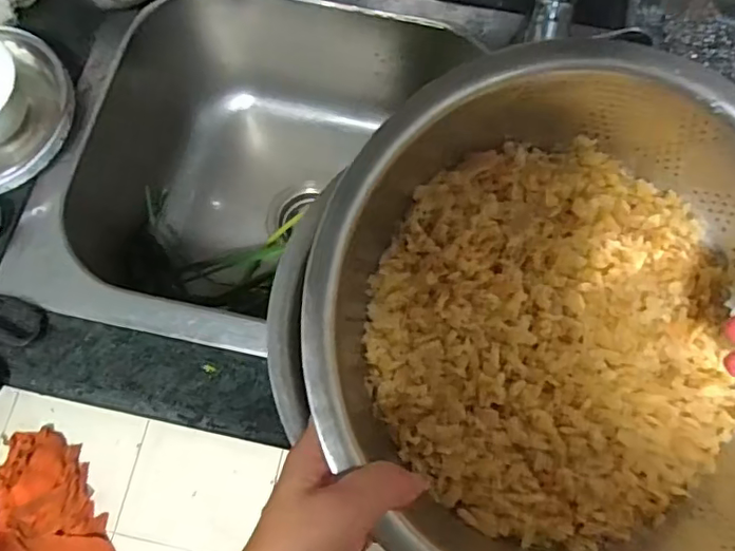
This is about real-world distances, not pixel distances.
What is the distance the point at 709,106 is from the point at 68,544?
50.09 inches

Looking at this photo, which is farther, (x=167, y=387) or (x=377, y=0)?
(x=377, y=0)

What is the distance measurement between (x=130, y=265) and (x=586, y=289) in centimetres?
53.6

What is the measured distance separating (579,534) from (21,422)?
121.2cm

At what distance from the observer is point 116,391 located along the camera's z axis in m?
0.510

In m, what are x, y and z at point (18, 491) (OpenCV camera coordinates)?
(-0.664, 0.412, 1.126)

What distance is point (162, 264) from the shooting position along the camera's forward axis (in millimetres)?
754

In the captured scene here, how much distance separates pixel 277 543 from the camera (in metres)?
0.280

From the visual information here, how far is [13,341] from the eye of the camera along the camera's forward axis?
1.681 ft

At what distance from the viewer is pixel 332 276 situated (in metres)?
0.322

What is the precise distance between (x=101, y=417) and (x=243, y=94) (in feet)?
2.670

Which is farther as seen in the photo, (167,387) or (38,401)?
(38,401)

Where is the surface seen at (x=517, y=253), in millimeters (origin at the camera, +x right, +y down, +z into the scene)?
(100, -14, 391)

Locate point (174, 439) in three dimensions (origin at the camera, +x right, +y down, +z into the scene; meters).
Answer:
(-0.415, 0.355, 1.275)

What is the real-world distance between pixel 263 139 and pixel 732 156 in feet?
2.003

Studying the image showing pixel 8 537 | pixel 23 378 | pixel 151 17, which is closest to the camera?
pixel 23 378

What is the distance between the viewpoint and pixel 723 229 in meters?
0.400

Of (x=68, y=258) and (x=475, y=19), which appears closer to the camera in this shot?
(x=68, y=258)

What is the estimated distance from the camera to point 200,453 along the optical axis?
1290 mm

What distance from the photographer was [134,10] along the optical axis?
622 mm

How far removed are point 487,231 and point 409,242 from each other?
0.051 m

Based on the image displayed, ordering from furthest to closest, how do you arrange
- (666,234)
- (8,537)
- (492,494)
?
(8,537) > (666,234) > (492,494)

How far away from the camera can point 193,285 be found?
2.290 ft
